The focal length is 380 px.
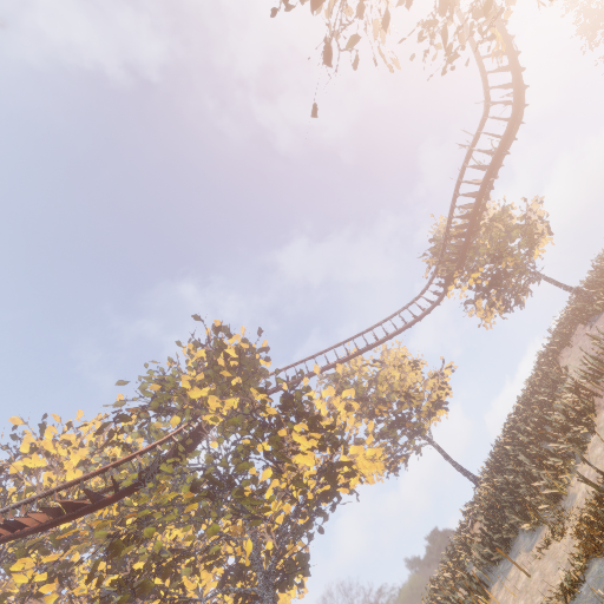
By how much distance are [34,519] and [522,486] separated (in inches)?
817

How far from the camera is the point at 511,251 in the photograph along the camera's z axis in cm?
2386

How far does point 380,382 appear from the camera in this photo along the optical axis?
28.7 metres

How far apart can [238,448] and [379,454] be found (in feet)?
29.7

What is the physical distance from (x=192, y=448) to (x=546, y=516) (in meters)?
16.1

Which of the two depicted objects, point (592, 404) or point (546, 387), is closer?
point (592, 404)

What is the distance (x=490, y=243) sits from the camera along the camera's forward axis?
1010 inches

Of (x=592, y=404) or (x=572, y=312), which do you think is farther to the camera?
(x=572, y=312)

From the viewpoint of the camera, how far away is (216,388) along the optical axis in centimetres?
2259

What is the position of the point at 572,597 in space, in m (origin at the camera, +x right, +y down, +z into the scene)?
(5.70, 6.15, 8.18)

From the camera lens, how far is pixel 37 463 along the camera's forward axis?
3190 cm

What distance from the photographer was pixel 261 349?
28.7 meters

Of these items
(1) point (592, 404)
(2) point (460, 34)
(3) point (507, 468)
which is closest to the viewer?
(2) point (460, 34)

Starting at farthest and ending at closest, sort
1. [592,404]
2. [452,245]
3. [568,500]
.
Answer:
[452,245] > [592,404] > [568,500]

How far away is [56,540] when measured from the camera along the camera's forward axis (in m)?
23.8

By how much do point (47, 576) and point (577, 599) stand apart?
27390mm

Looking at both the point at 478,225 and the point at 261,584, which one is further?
the point at 478,225

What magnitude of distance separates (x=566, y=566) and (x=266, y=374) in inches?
740

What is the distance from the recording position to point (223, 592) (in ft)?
61.1

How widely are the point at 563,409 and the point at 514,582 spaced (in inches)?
244

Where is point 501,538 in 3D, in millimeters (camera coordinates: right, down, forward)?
(8876, 10363, 17167)

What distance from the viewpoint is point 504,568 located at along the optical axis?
15.2 m

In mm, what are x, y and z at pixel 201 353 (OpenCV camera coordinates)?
(-6074, 3010, 23506)
